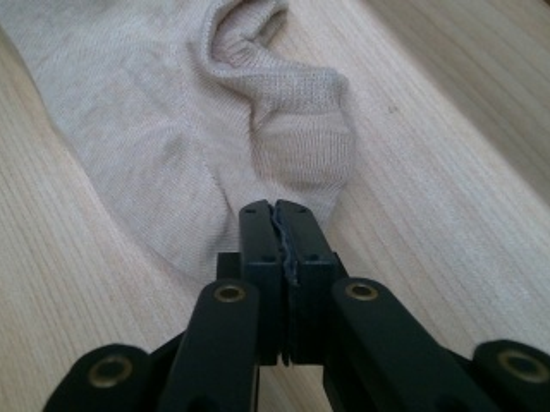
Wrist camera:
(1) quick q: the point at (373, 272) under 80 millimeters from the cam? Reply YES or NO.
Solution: NO.
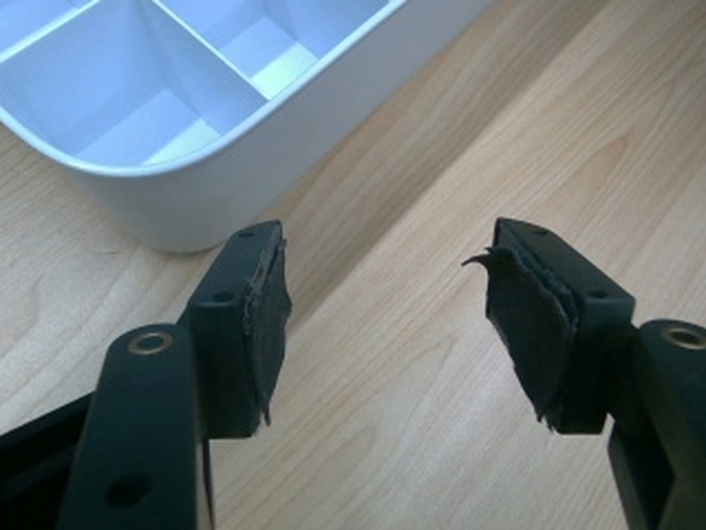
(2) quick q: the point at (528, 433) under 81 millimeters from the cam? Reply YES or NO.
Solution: NO.
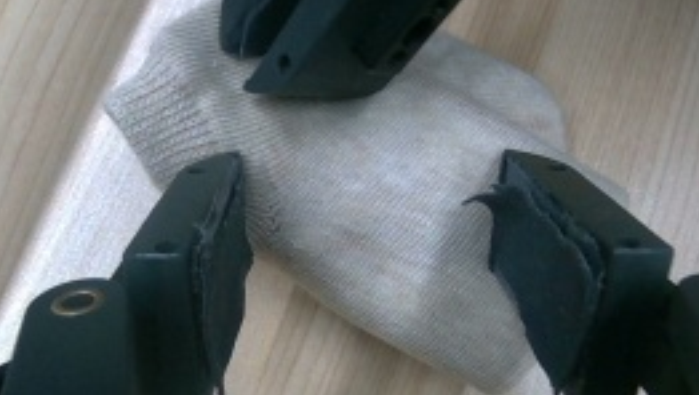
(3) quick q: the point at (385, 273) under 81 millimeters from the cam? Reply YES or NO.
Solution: NO.
